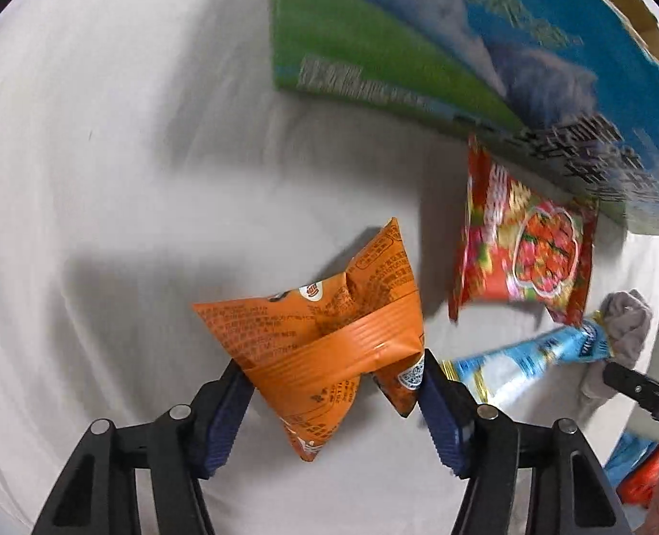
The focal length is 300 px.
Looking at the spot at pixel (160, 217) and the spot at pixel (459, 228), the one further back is the spot at pixel (459, 228).
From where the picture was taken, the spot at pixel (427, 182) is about one hundred forty millimetres away.
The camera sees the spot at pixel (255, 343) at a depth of eighty-seven millimetres.
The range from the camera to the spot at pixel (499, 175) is one hundred twenty-three millimetres.
